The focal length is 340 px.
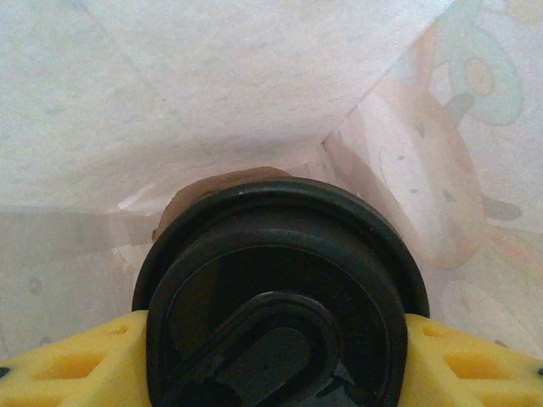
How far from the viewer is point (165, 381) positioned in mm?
84

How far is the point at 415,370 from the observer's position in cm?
7.8

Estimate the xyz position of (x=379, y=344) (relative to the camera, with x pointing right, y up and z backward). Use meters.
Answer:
(0.027, -0.034, -0.082)

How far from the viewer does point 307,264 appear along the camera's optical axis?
82 millimetres

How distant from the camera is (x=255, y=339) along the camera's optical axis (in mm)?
83

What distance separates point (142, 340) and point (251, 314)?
2.9 cm

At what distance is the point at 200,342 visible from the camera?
0.085 metres

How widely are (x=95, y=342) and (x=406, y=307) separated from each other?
3.22 inches

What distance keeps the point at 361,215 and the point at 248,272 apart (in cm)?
3.4

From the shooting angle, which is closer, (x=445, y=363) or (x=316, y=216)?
(x=445, y=363)

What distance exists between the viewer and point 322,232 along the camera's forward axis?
8.2 cm

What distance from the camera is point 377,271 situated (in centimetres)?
8.0

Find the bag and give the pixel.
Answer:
(212, 75)

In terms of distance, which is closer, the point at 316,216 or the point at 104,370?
the point at 104,370

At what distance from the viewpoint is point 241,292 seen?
0.277 ft

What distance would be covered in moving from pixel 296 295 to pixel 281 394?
0.092ft

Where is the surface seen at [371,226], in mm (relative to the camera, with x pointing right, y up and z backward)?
(27, -6, -92)
